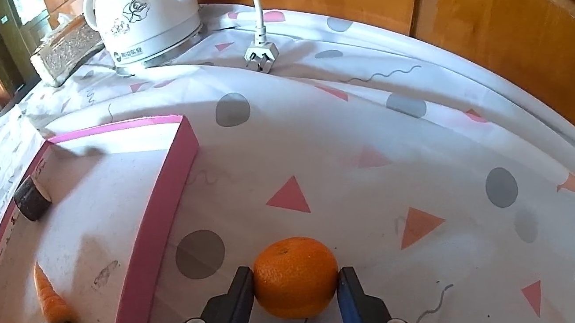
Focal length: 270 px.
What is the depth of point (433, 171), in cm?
17.5
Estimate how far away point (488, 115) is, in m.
0.196
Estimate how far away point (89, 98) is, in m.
0.266
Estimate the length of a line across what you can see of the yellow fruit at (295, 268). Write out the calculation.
Actual size ~ 3.7 cm
Edge pixels: (295, 237), (295, 318)
Size in the image = 318 - 237 = 81 px
